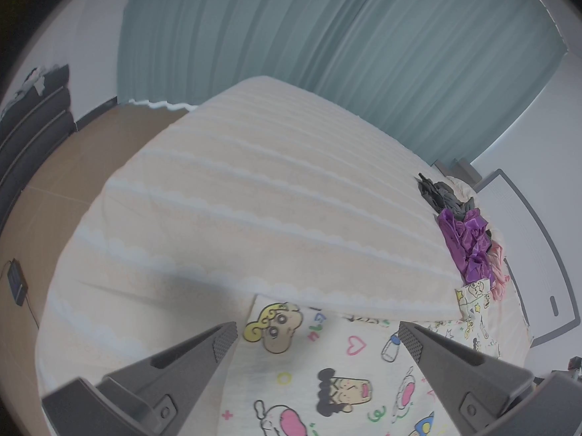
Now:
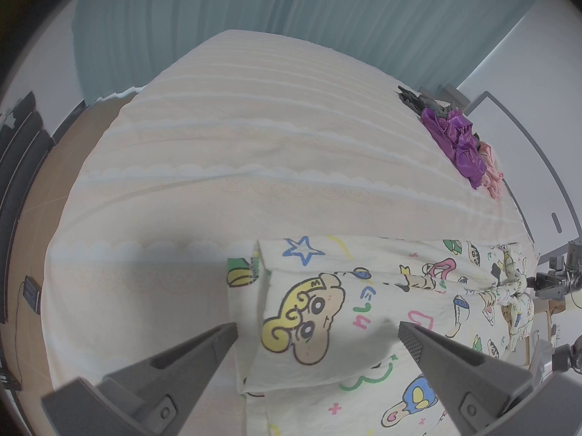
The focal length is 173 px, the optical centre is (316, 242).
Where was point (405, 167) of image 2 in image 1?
[412, 322]
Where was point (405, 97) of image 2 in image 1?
[424, 189]
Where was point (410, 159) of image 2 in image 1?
[420, 305]
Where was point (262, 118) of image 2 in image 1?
[257, 274]
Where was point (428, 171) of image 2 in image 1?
[436, 313]
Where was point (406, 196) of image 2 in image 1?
[404, 370]
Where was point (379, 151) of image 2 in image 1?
[389, 308]
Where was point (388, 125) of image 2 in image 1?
[405, 250]
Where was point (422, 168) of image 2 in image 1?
[430, 312]
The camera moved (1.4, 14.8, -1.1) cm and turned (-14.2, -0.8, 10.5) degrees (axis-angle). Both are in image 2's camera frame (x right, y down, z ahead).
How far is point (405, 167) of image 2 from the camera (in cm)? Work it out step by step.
Match in image 1: (412, 322)
Lens distortion: too large to triangulate
Depth ≈ 23.6 cm
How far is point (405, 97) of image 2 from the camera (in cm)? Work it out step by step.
Match in image 1: (424, 189)
Lens distortion: too large to triangulate
Depth ≈ 48.2 cm
